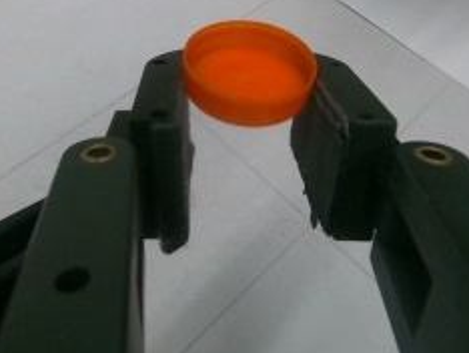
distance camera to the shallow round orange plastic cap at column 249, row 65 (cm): 10.8
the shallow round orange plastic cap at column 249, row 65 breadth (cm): 3.1
